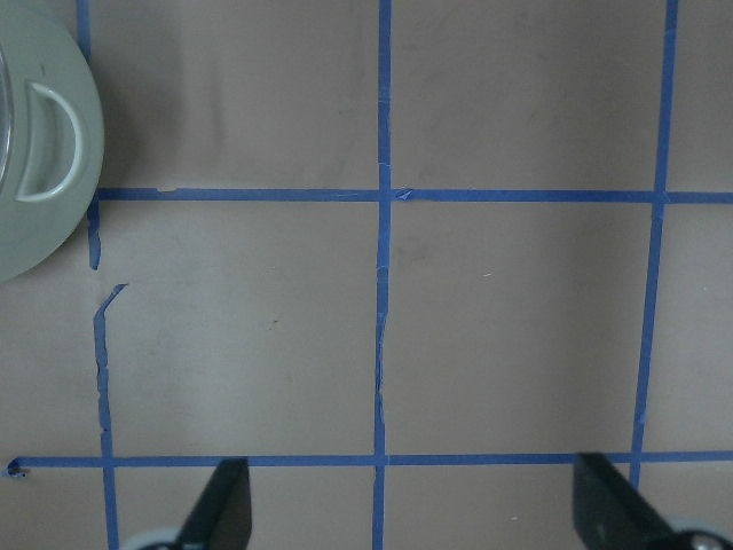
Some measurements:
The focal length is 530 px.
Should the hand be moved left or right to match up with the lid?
Left
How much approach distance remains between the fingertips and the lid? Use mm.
About 156 millimeters
